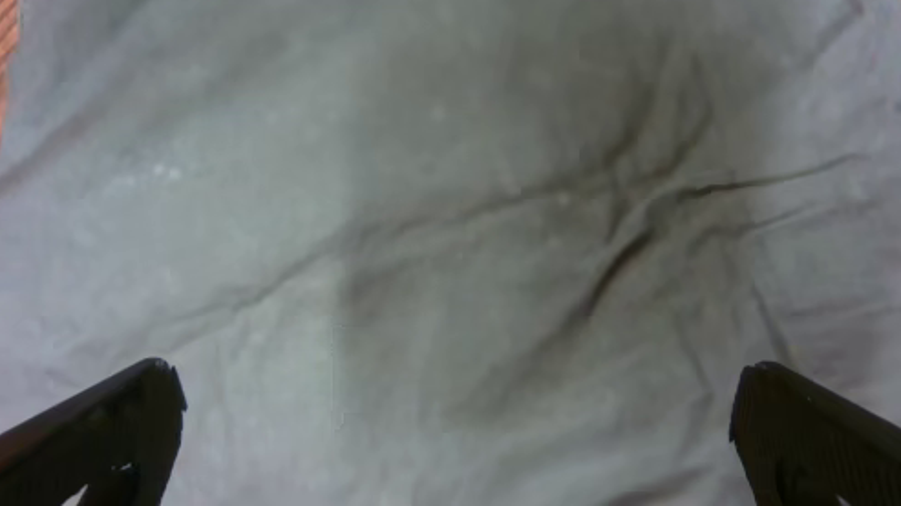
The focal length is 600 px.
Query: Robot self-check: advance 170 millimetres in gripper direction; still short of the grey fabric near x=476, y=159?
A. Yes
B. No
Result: B
